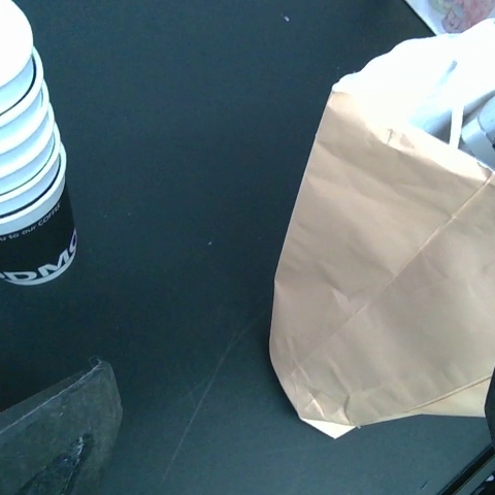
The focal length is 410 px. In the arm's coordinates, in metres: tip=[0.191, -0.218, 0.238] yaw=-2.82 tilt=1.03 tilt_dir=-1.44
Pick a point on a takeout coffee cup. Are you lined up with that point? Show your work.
Takeout coffee cup: pixel (25, 244)
Going straight down, the gripper lands at: (208, 460)
Offset right in the picture ≈ -0.135 m
Offset up in the picture ≈ 0.113 m
Picture right, in the arm's axes = (cos(yaw), sin(yaw)) = (cos(-2.82), sin(-2.82)) = (-0.949, -0.316)
Picture up, in the arm's axes = (-sin(yaw), cos(yaw)) = (0.316, -0.949)
Move = offset right × picture right + offset up × picture up = -0.135 × (-0.949, -0.316) + 0.113 × (0.316, -0.949) = (0.164, -0.065) m
Target = tip + move = (0.191, -0.218) + (0.164, -0.065) = (0.355, -0.283) m
Length of the move = √(0.164² + (-0.065)²) = 0.176 m
Lined up (within 0.02 m)? 0.176 ≥ 0.02, so no
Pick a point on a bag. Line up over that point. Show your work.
Bag: pixel (426, 272)
Going straight down, the gripper lands at: (208, 460)
Offset right in the picture ≈ 0.059 m
Offset up in the picture ≈ 0.054 m
Picture right, in the arm's axes = (cos(yaw), sin(yaw)) = (cos(-2.82), sin(-2.82)) = (-0.949, -0.316)
Picture up, in the arm's axes = (-sin(yaw), cos(yaw)) = (0.316, -0.949)
Move = offset right × picture right + offset up × picture up = 0.059 × (-0.949, -0.316) + 0.054 × (0.316, -0.949) = (-0.039, -0.070) m
Target = tip + move = (0.191, -0.218) + (-0.039, -0.070) = (0.152, -0.288) m
Length of the move = √((-0.039)² + (-0.070)²) = 0.080 m
Lined up to begin with (within 0.02 m)? 0.080 ≥ 0.02, so no
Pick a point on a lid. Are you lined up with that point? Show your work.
Lid: pixel (0, 28)
Going straight down, the gripper lands at: (208, 460)
Offset right in the picture ≈ -0.129 m
Offset up in the picture ≈ 0.156 m
Picture right, in the arm's axes = (cos(yaw), sin(yaw)) = (cos(-2.82), sin(-2.82)) = (-0.949, -0.316)
Picture up, in the arm's axes = (-sin(yaw), cos(yaw)) = (0.316, -0.949)
Move = offset right × picture right + offset up × picture up = -0.129 × (-0.949, -0.316) + 0.156 × (0.316, -0.949) = (0.172, -0.107) m
Target = tip + move = (0.191, -0.218) + (0.172, -0.107) = (0.363, -0.325) m
Length of the move = √(0.172² + (-0.107)²) = 0.203 m
Lined up (within 0.02 m)? 0.203 ≥ 0.02, so no
